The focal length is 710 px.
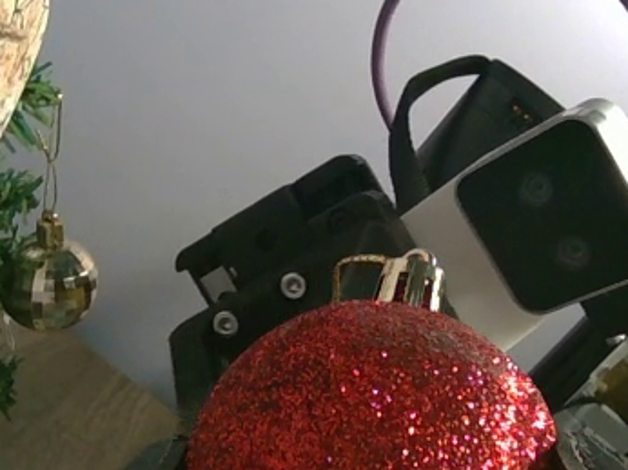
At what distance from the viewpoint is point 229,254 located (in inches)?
8.33

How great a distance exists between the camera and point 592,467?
76 mm

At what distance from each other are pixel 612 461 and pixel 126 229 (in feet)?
2.72

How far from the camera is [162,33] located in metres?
0.80

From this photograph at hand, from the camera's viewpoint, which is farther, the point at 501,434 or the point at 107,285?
the point at 107,285

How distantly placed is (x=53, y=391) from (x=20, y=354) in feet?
0.17

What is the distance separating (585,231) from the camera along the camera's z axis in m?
0.17

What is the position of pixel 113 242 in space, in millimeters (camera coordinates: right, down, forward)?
(-238, 8, 871)

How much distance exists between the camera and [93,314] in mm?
896

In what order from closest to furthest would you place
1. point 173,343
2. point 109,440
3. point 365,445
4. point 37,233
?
point 365,445
point 173,343
point 37,233
point 109,440

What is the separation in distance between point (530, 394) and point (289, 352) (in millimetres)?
30

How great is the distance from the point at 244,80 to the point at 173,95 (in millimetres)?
84

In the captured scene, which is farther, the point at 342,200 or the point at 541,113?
the point at 541,113

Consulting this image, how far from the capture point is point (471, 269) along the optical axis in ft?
0.62

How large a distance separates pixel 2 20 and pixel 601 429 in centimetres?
80.9

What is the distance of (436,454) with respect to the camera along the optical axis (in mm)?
74

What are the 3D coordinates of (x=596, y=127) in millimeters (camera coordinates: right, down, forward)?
(65, -25, 158)

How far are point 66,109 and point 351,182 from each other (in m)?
0.71

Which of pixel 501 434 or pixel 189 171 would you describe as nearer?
pixel 501 434

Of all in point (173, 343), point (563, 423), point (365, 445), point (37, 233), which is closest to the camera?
point (365, 445)

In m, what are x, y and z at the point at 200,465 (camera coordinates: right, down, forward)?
(-0.012, 0.025, 0.080)

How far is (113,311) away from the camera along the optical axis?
892 millimetres

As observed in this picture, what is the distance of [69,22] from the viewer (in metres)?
0.81
